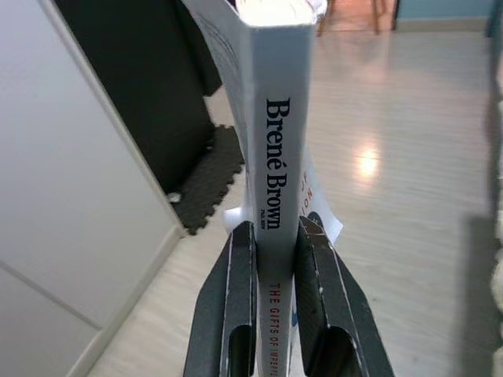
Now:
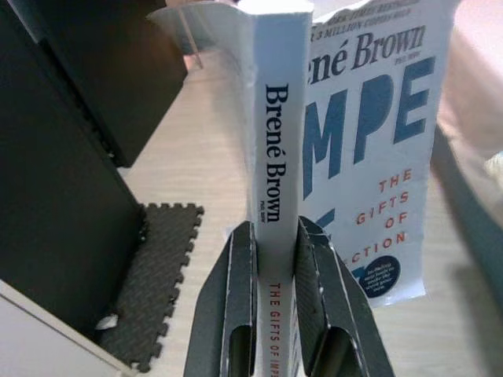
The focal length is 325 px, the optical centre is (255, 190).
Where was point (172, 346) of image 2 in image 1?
[215, 224]
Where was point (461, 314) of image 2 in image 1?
[463, 252]
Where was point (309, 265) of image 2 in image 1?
on the gripper
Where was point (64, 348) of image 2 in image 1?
[143, 192]
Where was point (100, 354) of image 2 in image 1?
[164, 210]
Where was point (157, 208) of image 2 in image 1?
[225, 129]
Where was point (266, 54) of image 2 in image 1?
moved
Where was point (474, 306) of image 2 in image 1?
[478, 249]
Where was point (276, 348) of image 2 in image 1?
moved
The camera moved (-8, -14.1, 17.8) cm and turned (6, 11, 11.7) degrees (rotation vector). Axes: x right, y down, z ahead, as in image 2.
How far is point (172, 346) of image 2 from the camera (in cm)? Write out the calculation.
Same point in image 1: (215, 224)
Lens distortion: small
With the camera's turn undone = (215, 224) rotated by (-6, -11, -11.7) degrees = (160, 275)
Parallax in y = 275 - 346 = -71 px
Pixels from centre = 275 - 190 = 85 px
Depth = (focal length * move down - pixels from centre * move ahead) / parallax = (325 * (-14.1) - 85 * 17.8) / (-71) = (-4582.5 - 1513) / (-71) = -6095.5 / (-71) = 85.9 cm
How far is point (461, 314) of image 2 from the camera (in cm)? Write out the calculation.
Same point in image 1: (463, 252)
Lens distortion: small
With the camera's turn undone = (463, 252) rotated by (-6, -11, -11.7) degrees = (397, 246)
Parallax in y = 246 - 314 = -68 px
Pixels from centre = 246 - 190 = 56 px
Depth = (focal length * move down - pixels from centre * move ahead) / parallax = (325 * (-14.1) - 56 * 17.8) / (-68) = (-4582.5 - 996.8) / (-68) = -5579.3 / (-68) = 82.0 cm
